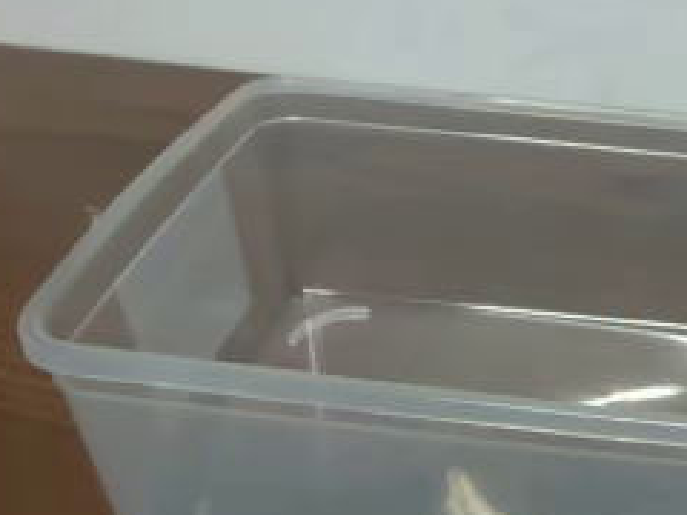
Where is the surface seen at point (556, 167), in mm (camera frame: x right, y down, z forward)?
(88, -38, 379)

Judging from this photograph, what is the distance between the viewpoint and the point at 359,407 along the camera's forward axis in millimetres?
237

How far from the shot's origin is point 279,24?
2.127 feet

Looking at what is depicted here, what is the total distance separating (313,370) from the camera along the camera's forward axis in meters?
0.397

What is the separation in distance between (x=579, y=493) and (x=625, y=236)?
17.6 centimetres

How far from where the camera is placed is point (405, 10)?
0.611 m

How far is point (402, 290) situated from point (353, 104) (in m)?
0.090

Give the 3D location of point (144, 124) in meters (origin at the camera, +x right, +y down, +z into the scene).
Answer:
(-0.117, -0.081, 0.613)

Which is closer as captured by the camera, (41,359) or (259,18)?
(41,359)

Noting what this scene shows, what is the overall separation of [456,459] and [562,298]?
0.616ft

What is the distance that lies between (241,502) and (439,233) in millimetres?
172

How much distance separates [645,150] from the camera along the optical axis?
0.364 meters

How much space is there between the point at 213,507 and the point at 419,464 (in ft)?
0.227

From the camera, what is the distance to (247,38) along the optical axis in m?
0.663

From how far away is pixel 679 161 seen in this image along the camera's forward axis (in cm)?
36.1

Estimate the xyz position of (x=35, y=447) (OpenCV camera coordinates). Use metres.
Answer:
(-0.110, 0.070, 0.371)

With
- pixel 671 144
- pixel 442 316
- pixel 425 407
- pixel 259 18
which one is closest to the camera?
pixel 425 407

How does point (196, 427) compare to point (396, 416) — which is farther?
point (196, 427)

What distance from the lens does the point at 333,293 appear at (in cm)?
43.8

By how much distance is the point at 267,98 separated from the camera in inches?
15.28

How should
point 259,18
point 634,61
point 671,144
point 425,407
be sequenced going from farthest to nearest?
1. point 259,18
2. point 634,61
3. point 671,144
4. point 425,407

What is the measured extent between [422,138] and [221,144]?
80 mm
